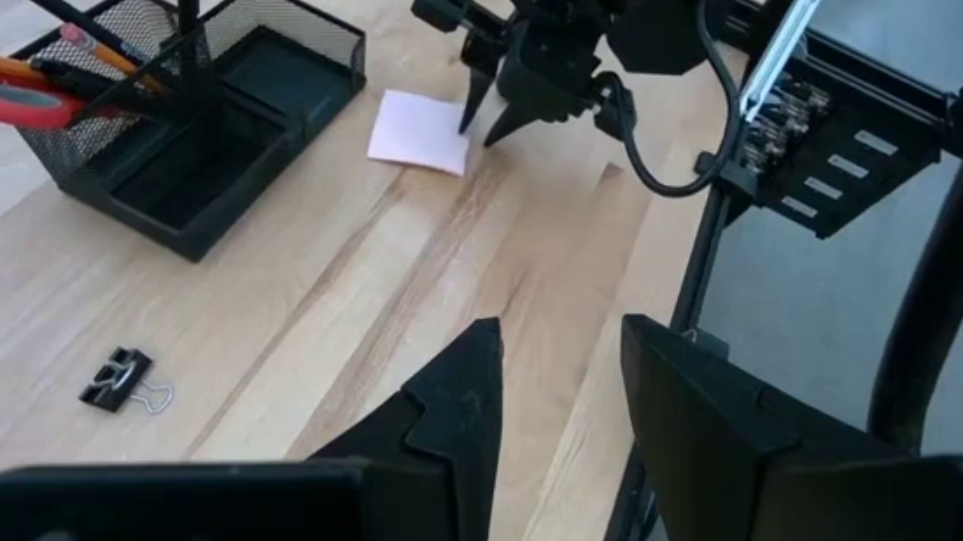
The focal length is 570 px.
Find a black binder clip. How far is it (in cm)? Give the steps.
Position in the image: (109, 389)
Edges: (102, 369), (157, 412)
Apparent span = √((157 − 102)² + (412 − 369)²) = 70 px
True span ≈ 4.0 cm
Distance = focal length × true span / apparent span = 570 × 4.0 / 70 = 32.6 cm
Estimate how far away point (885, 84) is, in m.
0.63
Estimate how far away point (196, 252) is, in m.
0.36
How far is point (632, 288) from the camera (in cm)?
42.9
